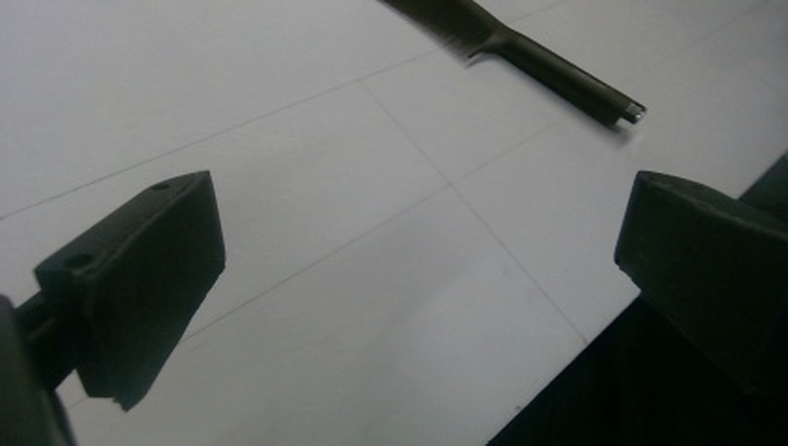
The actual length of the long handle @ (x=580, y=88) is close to 0.11 m.
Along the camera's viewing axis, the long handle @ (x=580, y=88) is 0.26 m out.
